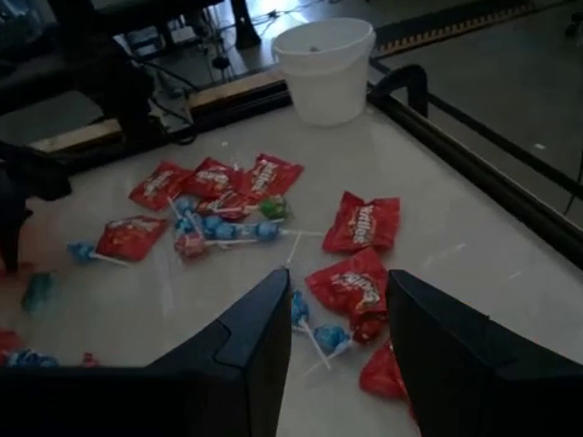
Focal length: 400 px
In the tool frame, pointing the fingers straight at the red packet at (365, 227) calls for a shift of 5.2 cm to the right and 10.0 cm down.
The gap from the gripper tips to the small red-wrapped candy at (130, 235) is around 41.6 cm.
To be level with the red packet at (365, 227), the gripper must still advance 29.1 cm.
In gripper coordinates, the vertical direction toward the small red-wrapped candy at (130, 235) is down.
